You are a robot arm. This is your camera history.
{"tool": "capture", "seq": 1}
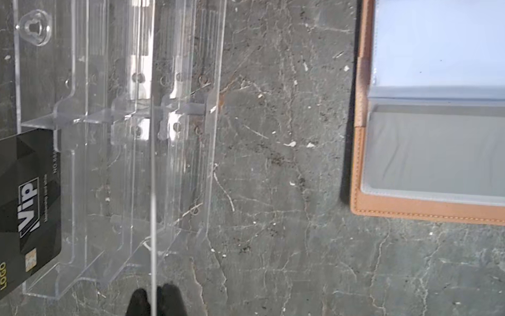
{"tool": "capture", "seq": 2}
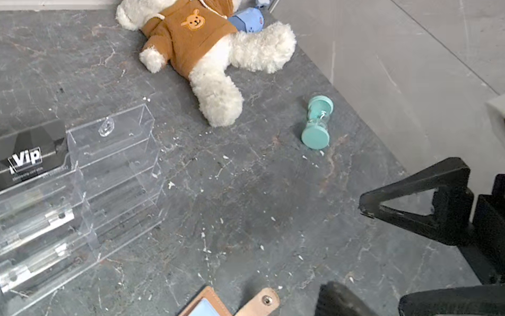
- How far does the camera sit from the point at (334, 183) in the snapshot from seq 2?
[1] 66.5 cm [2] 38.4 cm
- 1
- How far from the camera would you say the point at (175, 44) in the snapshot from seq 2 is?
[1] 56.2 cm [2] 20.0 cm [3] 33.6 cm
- 1
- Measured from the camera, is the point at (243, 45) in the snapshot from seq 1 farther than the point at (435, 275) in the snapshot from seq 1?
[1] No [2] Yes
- 1
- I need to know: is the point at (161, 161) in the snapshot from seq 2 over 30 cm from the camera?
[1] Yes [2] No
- 1
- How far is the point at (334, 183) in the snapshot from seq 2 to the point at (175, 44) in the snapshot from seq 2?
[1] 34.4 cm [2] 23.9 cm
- 1
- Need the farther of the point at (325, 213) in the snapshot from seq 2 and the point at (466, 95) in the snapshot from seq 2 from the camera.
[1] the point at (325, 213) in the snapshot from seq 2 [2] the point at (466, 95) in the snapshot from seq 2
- 2
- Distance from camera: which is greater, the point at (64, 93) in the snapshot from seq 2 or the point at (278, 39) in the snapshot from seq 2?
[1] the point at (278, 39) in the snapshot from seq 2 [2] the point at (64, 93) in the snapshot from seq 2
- 1
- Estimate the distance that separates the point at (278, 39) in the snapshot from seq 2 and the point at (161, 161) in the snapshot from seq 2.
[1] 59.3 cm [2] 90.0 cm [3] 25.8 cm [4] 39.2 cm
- 3
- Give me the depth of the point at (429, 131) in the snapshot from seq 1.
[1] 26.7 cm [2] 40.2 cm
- 1
